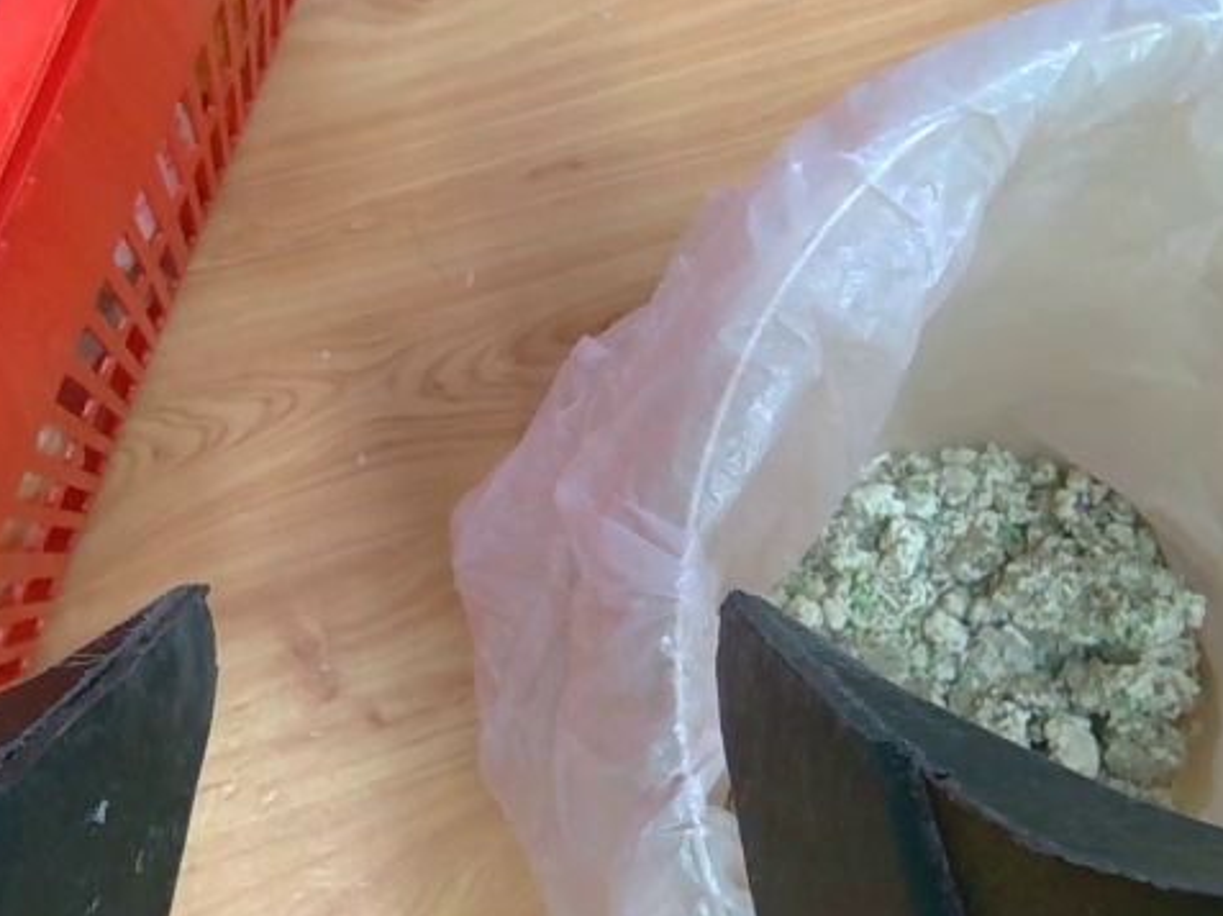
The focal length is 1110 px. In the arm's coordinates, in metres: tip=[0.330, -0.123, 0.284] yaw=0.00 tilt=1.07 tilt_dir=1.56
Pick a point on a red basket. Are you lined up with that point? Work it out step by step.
Red basket: at (108, 245)
Spot straight below the gripper: (452, 656)
Offset right in the image ≈ -0.099 m
Offset up in the image ≈ 0.110 m
Image right, in the arm's axes = (cos(yaw), sin(yaw)) = (cos(0.00), sin(0.00)) = (1.000, 0.000)
Image up, in the arm's axes = (-sin(yaw), cos(yaw)) = (0.000, 1.000)
Move = offset right × image right + offset up × image up = -0.099 × (1.000, 0.000) + 0.110 × (0.000, 1.000) = (-0.099, 0.110) m
New position = tip + move = (0.330, -0.123) + (-0.099, 0.110) = (0.231, -0.013) m
Distance to move = √((-0.099)² + 0.110²) = 0.148 m
Lined up (within 0.02 m)? 0.148 ≥ 0.02, so no
